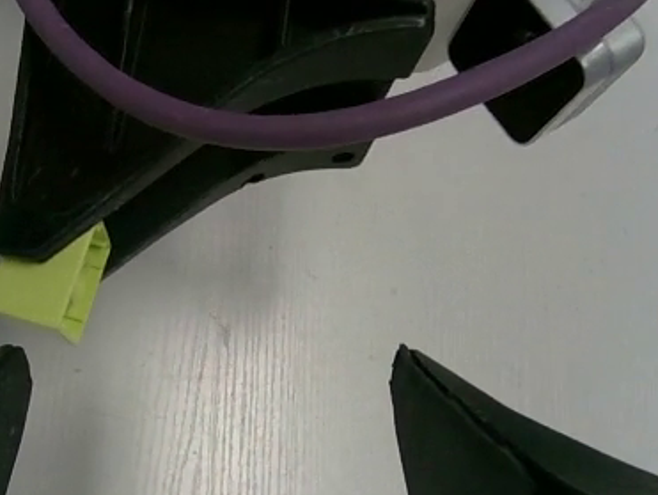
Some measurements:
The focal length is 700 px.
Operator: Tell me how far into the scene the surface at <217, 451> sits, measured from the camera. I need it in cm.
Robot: 34.5cm, roughly.
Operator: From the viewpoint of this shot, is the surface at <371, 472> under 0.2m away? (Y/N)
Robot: N
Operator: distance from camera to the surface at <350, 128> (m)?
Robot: About 0.160m.
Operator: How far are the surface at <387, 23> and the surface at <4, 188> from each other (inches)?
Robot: Close to 4.1in.
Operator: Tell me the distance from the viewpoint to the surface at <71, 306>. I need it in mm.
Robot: Roughly 173mm from the viewpoint.
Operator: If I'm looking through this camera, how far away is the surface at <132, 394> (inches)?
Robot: 13.3in from the camera.
